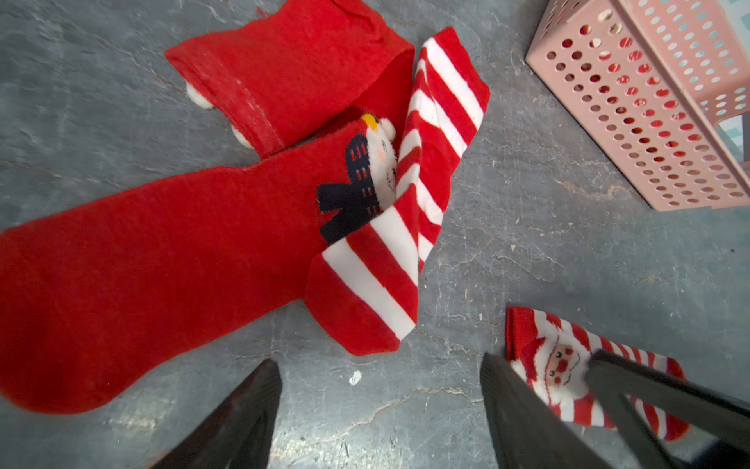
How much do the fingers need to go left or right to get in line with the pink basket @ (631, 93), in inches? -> Right by 9.5 in.
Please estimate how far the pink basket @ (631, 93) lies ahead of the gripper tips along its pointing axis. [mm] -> Approximately 213 mm.
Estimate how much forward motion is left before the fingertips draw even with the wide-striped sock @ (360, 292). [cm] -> Approximately 5.4 cm.
